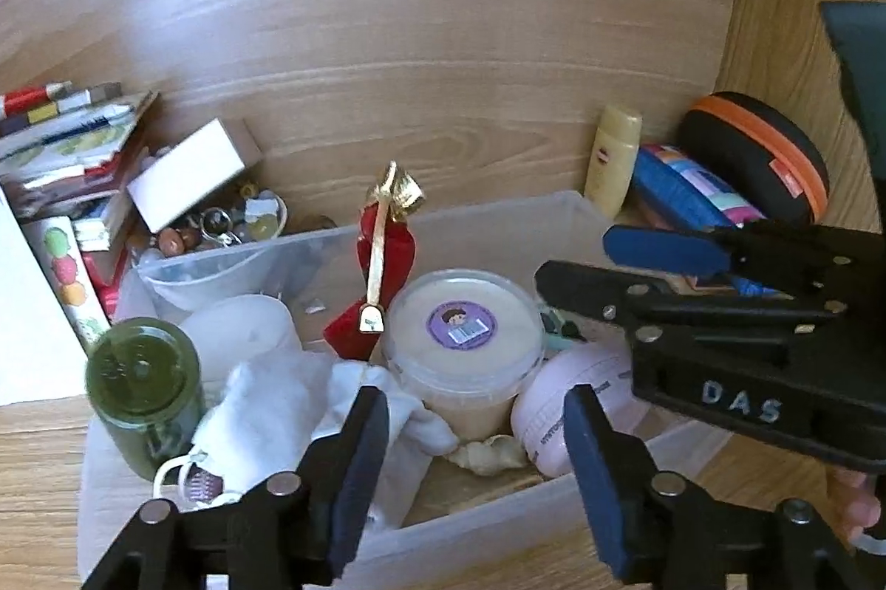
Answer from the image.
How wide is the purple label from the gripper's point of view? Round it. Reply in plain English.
I'd say 0.03 metres.
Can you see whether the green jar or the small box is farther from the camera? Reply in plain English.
Farther: the small box
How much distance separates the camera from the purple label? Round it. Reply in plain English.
Depth: 0.18 metres.
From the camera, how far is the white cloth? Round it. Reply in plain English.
0.12 metres or so.
